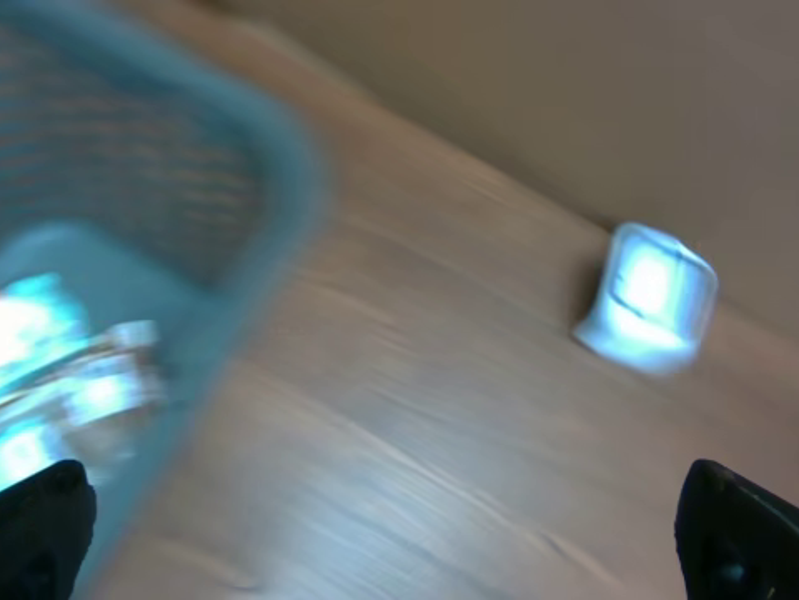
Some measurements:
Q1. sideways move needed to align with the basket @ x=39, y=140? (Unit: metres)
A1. 0.242m left

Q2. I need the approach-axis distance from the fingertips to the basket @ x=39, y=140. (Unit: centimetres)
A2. 35.0cm

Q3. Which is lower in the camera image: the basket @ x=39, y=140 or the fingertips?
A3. the fingertips

